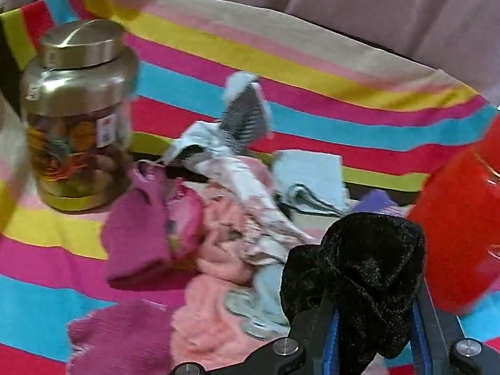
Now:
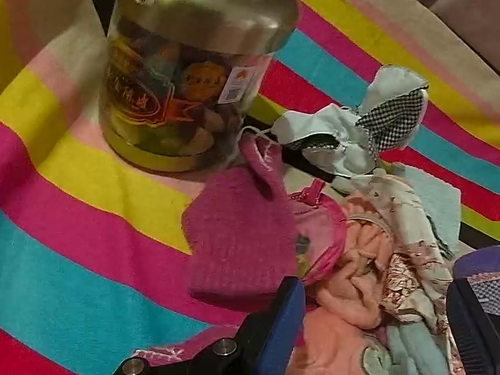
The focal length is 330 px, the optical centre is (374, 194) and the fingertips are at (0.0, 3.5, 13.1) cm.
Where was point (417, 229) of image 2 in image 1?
[246, 187]
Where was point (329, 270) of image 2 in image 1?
[194, 240]
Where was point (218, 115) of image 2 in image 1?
[108, 157]
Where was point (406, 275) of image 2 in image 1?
[254, 228]
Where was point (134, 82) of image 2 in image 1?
[46, 153]
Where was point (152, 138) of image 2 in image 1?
[71, 188]
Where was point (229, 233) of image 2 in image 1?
[125, 236]
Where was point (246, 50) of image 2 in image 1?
[108, 103]
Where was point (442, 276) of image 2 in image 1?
[275, 219]
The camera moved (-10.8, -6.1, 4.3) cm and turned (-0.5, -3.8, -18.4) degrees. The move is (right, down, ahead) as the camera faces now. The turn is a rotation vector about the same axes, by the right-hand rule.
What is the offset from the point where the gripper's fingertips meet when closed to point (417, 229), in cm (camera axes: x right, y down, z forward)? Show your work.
Same point in image 1: (246, 187)
Lens distortion: small
With the camera's turn undone = (246, 187) rotated by (0.5, 3.8, 18.4) degrees = (279, 149)
Parallax in x = 279 - 417 = -138 px
Pixels from centre = 279 - 374 = -95 px
Depth = (focal length * move right - pixels from centre * move ahead) / parallax = (330 * (-10.8) - (-95) * 4.3) / (-138) = (-3564 - (-408.5)) / (-138) = -3155.5 / (-138) = 22.9 cm
Right of the camera = (x - centre x) * depth / focal length = (417 - 374) * 22.9 / 330 = 3.0 cm
Down from the camera = (y - centre y) * depth / focal length = (229 - 194) * 22.9 / 330 = 2.4 cm
From the fingertips = (right, down, depth) - fingertips = (3.0, 2.4, 22.9) - (0.0, 3.5, 13.1) = (3.0, -1.1, 9.8) cm
Between the fingers? no
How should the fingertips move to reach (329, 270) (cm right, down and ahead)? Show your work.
Same point in image 1: (194, 240)
Lens distortion: too large to triangulate
Depth by eye ≈ 21.8 cm
Right of the camera ≈ -3.1 cm
Down from the camera ≈ 5.1 cm
From the fingertips = (right, down, depth) - fingertips = (-3.1, 5.1, 21.8) - (0.0, 3.5, 13.1) = (-3.1, 1.6, 8.7) cm
Between the fingers? no
